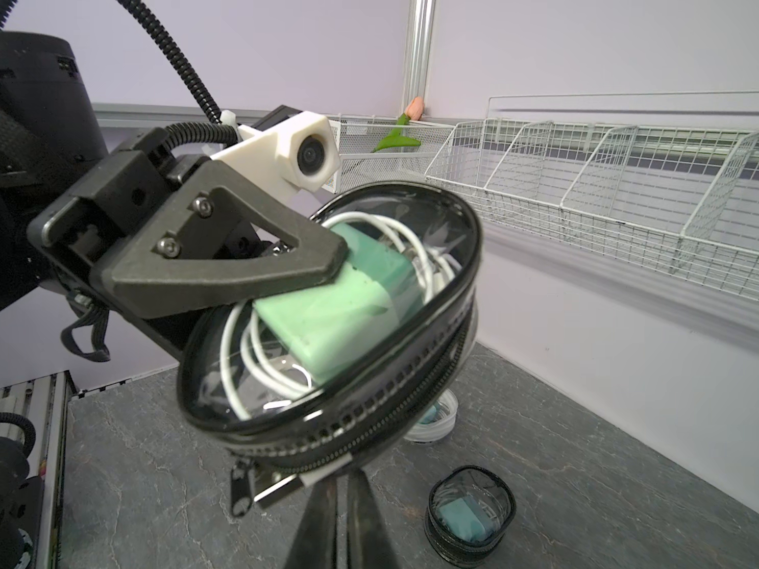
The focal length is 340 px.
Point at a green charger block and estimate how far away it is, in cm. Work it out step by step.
Position in the image: (329, 322)
Edge pixels: (287, 348), (395, 250)
Apparent span = √((395 - 287)² + (348 - 250)²) = 146 px
Physical span ≈ 4.4 cm
Distance = focal length · physical span / apparent span = 340 · 4.4 / 146 = 10.2 cm
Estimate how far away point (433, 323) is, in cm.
8.5
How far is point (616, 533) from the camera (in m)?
0.40
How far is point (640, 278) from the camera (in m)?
0.49
